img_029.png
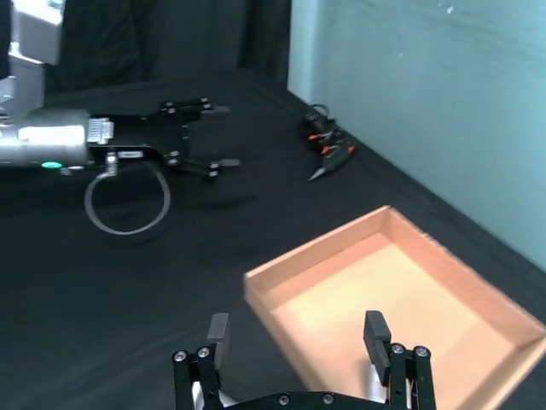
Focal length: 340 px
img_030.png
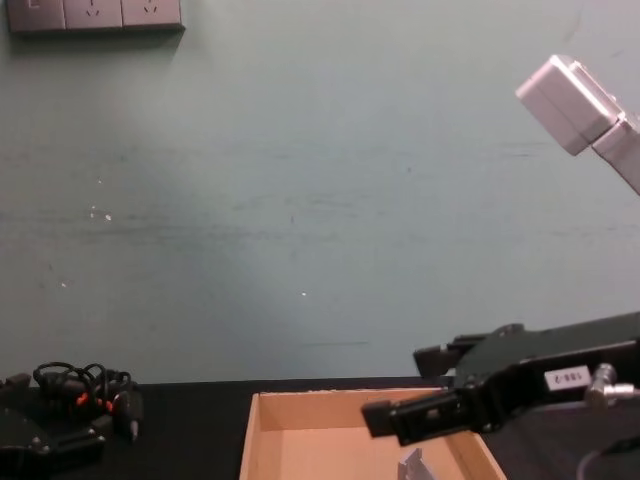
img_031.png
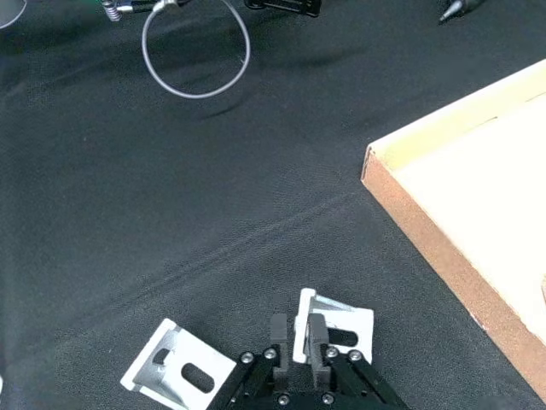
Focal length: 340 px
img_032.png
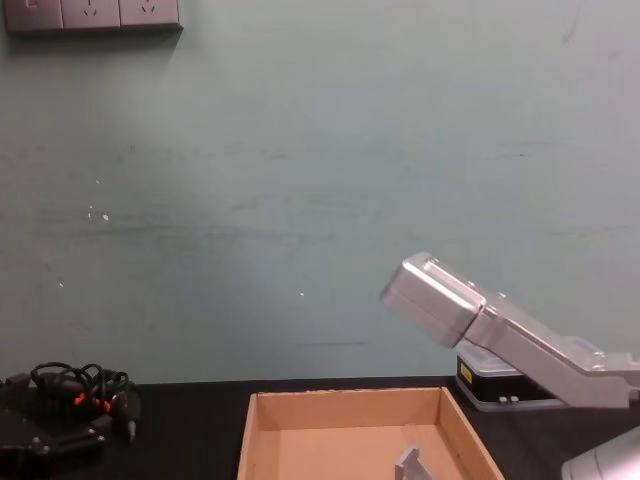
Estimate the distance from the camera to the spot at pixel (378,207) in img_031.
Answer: 0.241 m
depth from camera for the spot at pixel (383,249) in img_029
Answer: 0.409 m
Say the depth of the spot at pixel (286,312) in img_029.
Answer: 0.336 m
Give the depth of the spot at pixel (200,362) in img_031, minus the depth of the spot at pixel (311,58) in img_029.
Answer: -0.881 m
